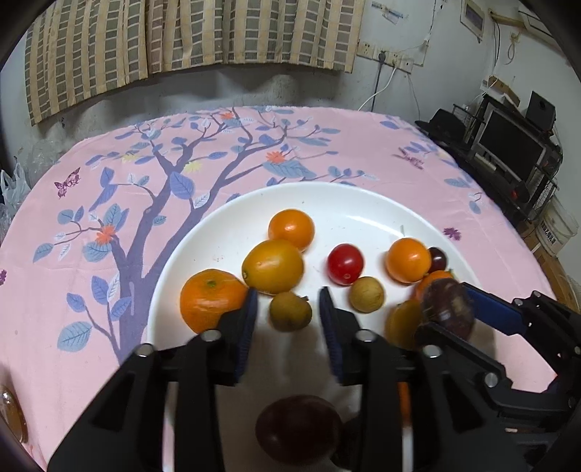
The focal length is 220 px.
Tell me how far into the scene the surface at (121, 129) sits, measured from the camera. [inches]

14.0 in.

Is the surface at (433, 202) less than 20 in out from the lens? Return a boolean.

true

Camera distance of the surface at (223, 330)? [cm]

Around 8.3 cm.

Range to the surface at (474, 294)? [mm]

Roughly 94 mm from the viewpoint.

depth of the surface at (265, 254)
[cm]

Roughly 13.5 cm.

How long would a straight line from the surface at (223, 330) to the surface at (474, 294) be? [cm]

Estimated: 13.7 cm.

